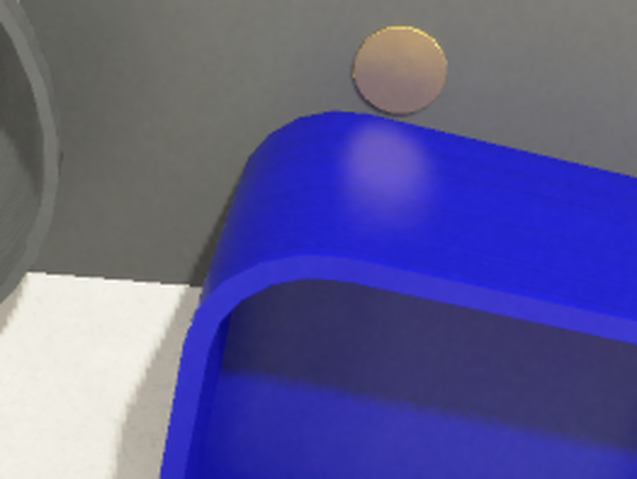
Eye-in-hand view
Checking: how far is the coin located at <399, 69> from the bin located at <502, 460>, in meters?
Close to 0.142 metres.
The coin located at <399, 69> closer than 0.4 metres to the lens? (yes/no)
yes
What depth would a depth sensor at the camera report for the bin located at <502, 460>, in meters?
Close to 0.334 metres.
